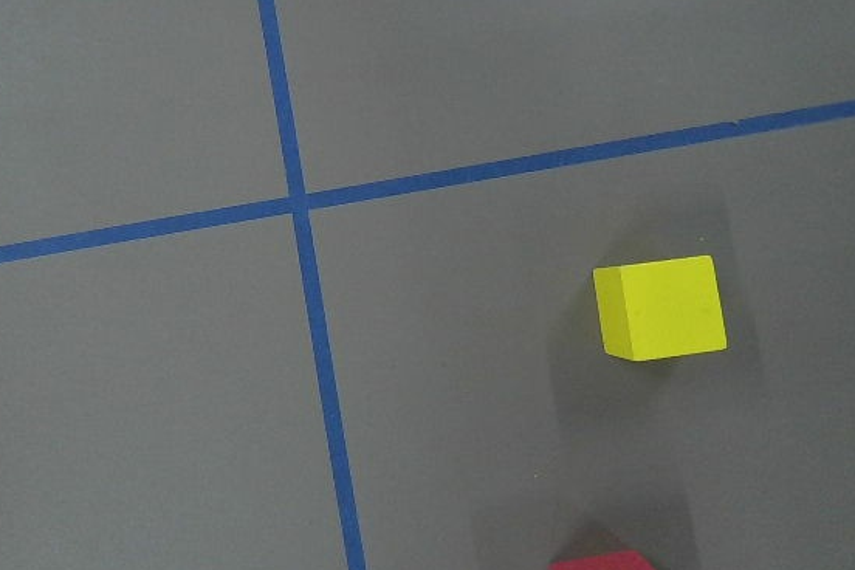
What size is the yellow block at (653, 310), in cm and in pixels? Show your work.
Real size ≈ 6.5 cm
Opposite edges: (599, 318), (720, 301)
Size in the image = sqrt((720 - 599)^2 + (318 - 301)^2) = 122 px
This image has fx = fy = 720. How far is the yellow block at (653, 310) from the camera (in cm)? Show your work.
Depth = focal length * real size / size in the image = 720 * 6.5 / 122 = 38.4 cm
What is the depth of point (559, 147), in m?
0.432
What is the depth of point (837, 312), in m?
0.421
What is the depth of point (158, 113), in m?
0.436
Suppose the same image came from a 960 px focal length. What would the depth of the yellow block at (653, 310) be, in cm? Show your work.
Depth = focal length * real size / size in the image = 960 * 6.5 / 122 = 51.1 cm
